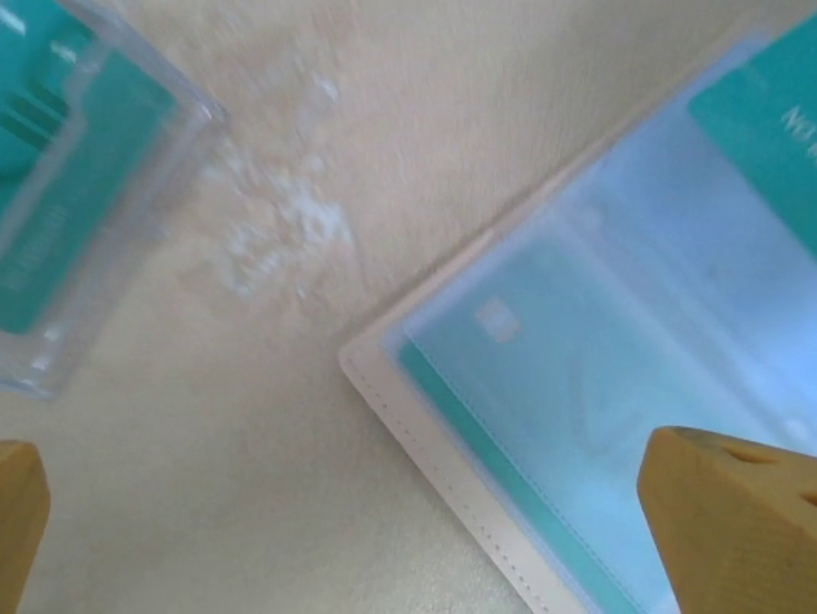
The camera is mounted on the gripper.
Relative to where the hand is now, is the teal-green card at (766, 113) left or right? Right, I think.
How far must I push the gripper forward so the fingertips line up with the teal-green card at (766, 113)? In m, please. About 0.042 metres.
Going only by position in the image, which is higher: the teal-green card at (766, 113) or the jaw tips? In the image, the teal-green card at (766, 113) appears higher than the jaw tips.
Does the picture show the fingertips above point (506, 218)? No.
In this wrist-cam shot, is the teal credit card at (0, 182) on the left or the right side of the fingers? My answer: left.
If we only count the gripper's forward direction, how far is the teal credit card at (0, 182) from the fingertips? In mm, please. The teal credit card at (0, 182) is 83 millimetres ahead.
